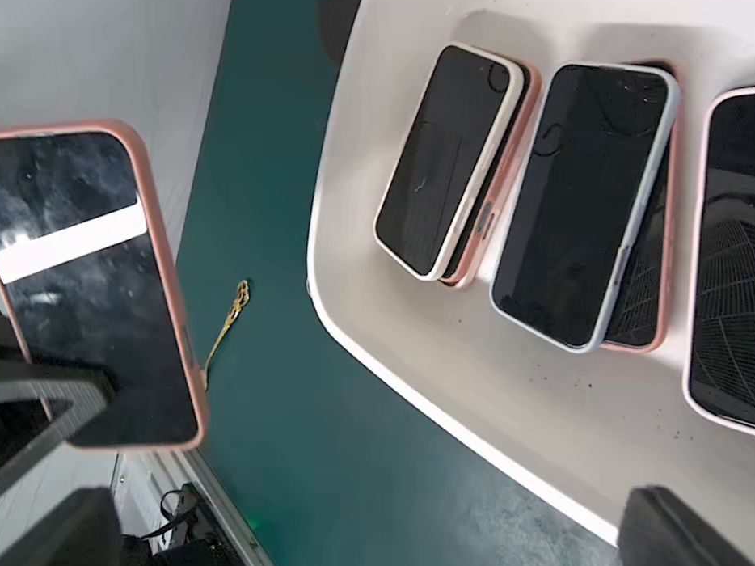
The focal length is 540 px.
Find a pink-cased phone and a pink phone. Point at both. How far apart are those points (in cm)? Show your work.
Pink-cased phone: pixel (116, 128), depth: about 20.3 cm
Pink phone: pixel (57, 185), depth: about 20.9 cm
Difference in the image plane: about 3.2 cm
Depth difference = 20.9 - 20.3 = 0.6 cm
Straight-line distance = sqrt(difference in the image plane^2 + depth difference^2) = sqrt(3.2^2 + 0.6^2) = 3.3 cm
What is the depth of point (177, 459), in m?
0.66
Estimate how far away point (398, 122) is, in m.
0.42
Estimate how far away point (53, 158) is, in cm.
20.6
